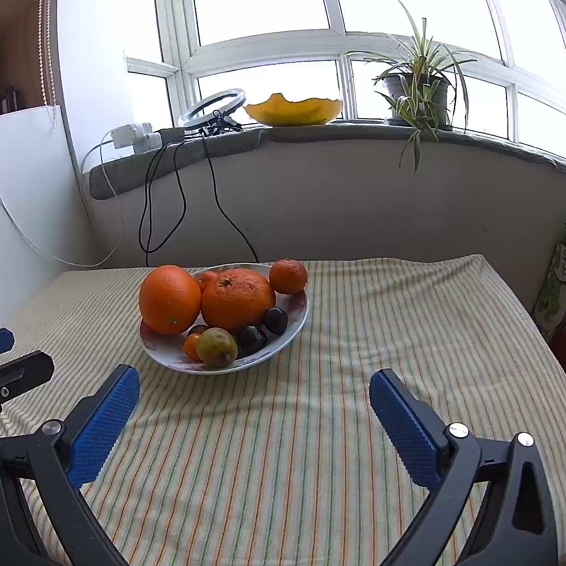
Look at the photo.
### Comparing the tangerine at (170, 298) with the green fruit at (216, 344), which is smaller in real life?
the green fruit

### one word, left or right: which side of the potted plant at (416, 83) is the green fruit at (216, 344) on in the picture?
left

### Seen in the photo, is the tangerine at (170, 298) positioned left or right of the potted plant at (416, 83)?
left

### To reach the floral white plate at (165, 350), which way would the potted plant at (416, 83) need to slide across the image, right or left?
left

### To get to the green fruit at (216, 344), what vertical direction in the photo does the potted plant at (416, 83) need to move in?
down

